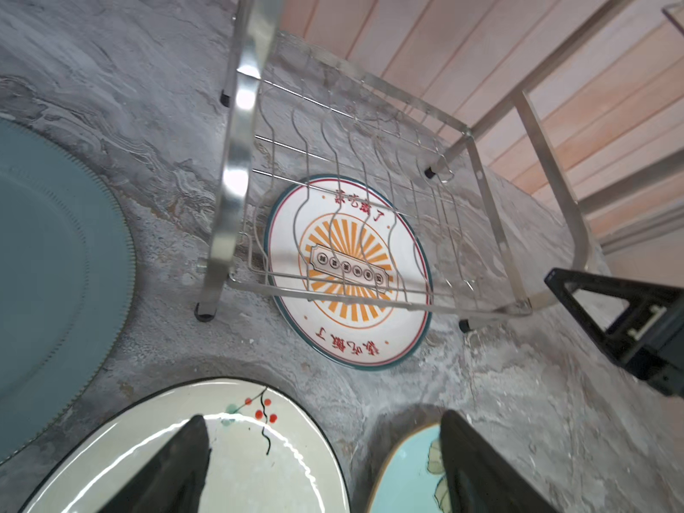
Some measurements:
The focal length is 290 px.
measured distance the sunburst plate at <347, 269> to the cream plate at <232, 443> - 18.0 centimetres
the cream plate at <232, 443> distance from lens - 19.0 centimetres
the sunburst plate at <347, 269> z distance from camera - 31.2 centimetres
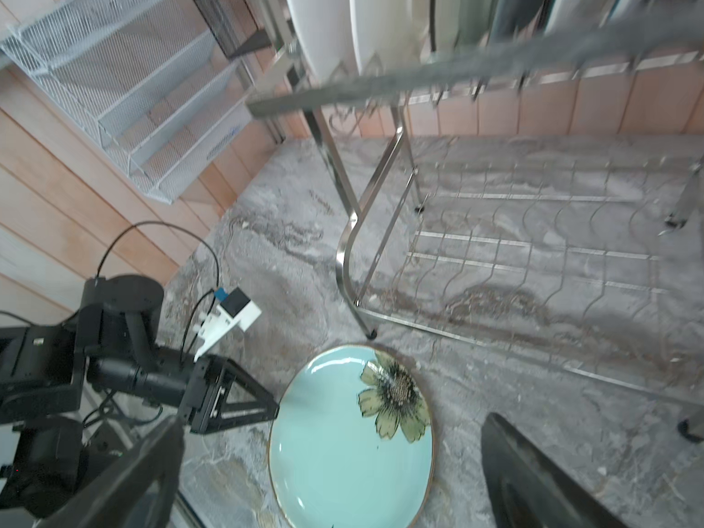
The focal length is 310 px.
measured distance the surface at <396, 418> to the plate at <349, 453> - 6.7 centimetres
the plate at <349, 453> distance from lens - 36.4 centimetres
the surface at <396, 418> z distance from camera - 36.6 centimetres
